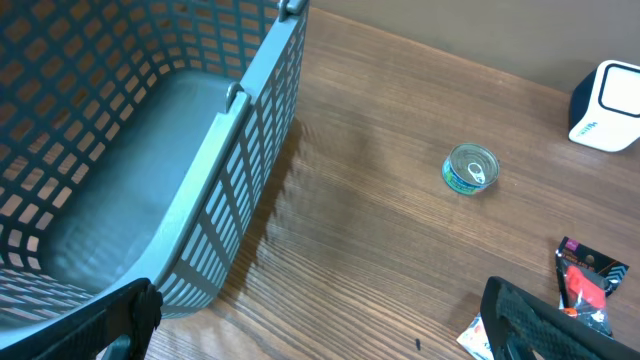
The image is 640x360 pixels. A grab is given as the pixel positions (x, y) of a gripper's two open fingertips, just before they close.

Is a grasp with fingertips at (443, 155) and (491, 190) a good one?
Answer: Yes

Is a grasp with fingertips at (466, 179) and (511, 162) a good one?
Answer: No

